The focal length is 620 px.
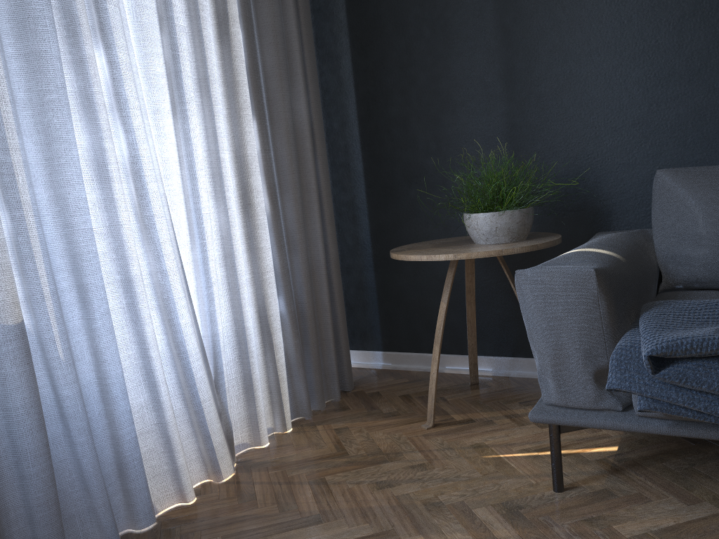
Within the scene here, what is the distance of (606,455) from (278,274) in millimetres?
1225

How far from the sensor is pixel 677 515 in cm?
146

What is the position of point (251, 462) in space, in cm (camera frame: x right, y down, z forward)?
(-35, 60, 203)

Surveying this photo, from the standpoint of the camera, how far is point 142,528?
166 cm

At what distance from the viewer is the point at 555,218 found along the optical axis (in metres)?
2.41

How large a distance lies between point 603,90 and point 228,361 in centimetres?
163

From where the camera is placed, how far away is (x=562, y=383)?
1.58 metres

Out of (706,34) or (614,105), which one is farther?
(614,105)

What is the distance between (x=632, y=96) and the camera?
2200 millimetres

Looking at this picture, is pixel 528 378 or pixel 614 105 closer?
pixel 614 105

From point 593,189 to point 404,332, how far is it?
3.37ft

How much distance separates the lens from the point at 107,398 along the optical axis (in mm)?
1599

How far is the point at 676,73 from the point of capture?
2.12 meters

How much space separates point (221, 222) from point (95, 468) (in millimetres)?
835

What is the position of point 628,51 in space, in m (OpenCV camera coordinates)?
(0.94, -0.80, 2.18)

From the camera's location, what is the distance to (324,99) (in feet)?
9.31

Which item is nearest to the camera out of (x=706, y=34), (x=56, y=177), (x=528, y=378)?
(x=56, y=177)

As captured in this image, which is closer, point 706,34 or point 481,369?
point 706,34

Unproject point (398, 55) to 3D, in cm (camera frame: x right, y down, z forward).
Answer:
(16, -94, 262)

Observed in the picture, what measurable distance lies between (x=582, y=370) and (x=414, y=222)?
1303mm

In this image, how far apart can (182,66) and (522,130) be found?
4.23ft

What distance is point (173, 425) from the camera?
174 centimetres

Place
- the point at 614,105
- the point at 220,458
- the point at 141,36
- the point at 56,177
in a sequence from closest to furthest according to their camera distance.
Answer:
1. the point at 56,177
2. the point at 141,36
3. the point at 220,458
4. the point at 614,105
